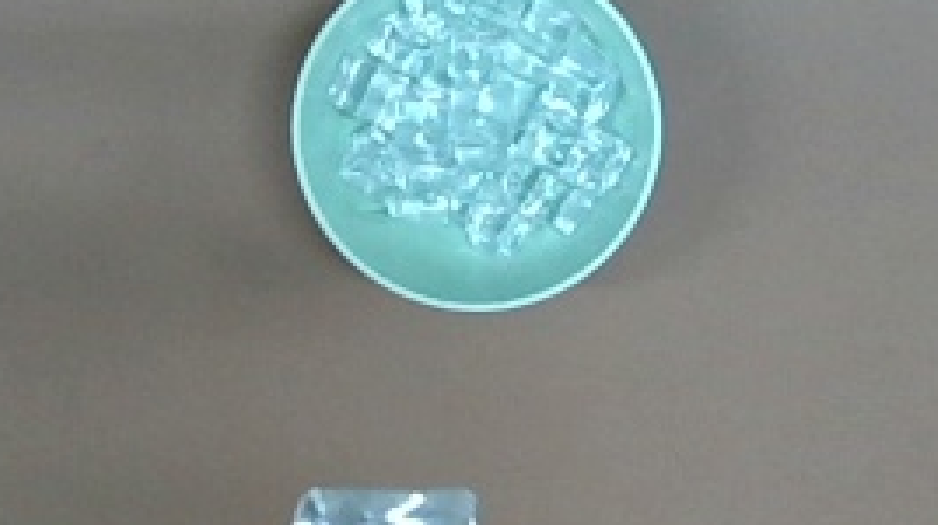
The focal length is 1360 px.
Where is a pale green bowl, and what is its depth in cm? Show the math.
Location: (414, 257)
Edges: (295, 129), (659, 129)
Span in pixels = 659 - 295 = 364 px
Actual span: about 13.3 cm
Depth = focal length * actual span / span in pixels = 1360 * 13.3 / 364 = 49.7 cm
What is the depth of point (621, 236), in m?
0.494
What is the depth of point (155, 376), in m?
0.565
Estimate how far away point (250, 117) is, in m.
0.543
